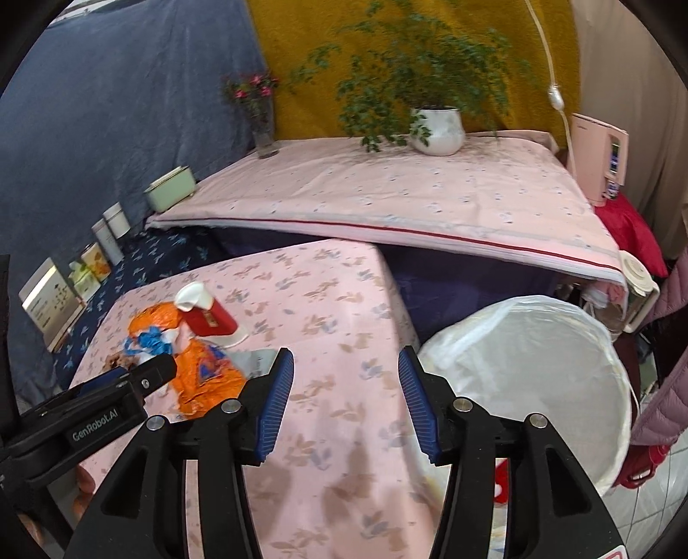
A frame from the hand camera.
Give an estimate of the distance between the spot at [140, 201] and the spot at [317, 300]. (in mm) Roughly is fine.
976
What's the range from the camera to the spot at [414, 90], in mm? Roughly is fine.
595
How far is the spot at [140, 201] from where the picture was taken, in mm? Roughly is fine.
795
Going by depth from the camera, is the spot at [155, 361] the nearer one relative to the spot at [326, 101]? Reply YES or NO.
YES
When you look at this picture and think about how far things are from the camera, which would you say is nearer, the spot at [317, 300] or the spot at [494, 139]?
spot at [317, 300]
